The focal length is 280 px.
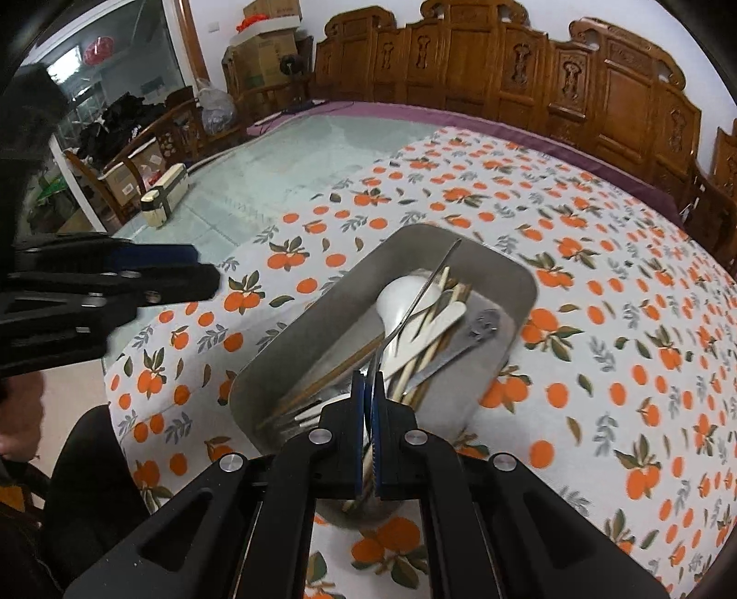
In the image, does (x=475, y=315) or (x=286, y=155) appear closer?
(x=475, y=315)

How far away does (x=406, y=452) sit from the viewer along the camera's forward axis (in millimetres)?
75

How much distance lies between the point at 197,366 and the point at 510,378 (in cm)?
27.2

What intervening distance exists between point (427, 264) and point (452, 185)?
18.6 centimetres

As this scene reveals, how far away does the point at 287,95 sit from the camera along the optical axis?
1.342 metres

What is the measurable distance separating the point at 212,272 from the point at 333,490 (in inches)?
4.28

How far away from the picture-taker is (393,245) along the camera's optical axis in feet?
0.743

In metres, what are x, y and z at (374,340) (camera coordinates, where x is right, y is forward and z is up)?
(0.006, 0.207, -0.022)

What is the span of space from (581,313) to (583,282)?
0.150 feet

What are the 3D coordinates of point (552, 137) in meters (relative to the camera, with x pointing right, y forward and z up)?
(0.738, 0.783, 0.689)

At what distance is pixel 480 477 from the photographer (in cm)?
6.6

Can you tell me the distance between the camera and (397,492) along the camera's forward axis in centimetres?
6.6

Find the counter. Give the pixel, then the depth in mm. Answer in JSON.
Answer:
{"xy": [599, 286], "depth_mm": 228}

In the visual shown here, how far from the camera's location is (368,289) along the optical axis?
0.230 metres

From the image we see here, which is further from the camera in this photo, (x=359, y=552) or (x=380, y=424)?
(x=359, y=552)

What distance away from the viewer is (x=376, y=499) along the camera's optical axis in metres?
0.153

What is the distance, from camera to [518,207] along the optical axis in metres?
0.319

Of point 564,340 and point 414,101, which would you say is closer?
point 564,340
